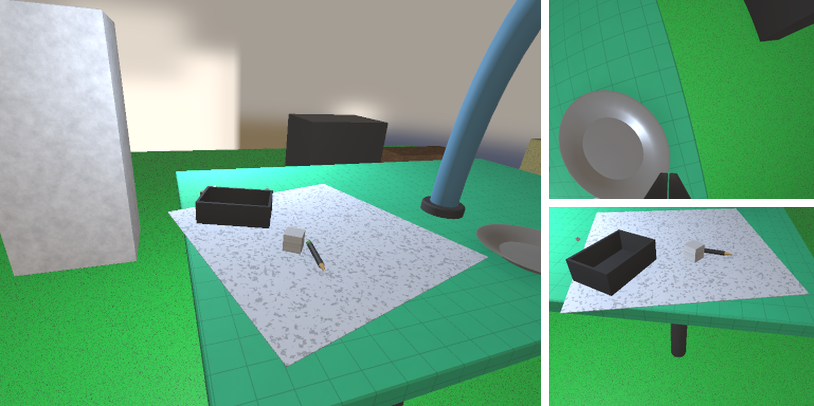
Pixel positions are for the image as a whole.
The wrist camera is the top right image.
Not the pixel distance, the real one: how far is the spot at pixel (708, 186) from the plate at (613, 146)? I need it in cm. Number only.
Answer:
118.5
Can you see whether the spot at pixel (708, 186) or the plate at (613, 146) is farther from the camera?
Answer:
spot at pixel (708, 186)
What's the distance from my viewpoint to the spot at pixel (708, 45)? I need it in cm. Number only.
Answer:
109.1
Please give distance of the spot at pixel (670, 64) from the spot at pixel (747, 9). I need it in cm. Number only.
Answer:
126.5
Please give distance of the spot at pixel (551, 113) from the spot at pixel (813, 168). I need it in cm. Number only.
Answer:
213.9
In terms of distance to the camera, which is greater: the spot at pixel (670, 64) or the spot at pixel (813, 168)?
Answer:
spot at pixel (813, 168)
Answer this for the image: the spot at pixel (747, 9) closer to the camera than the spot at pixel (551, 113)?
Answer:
no
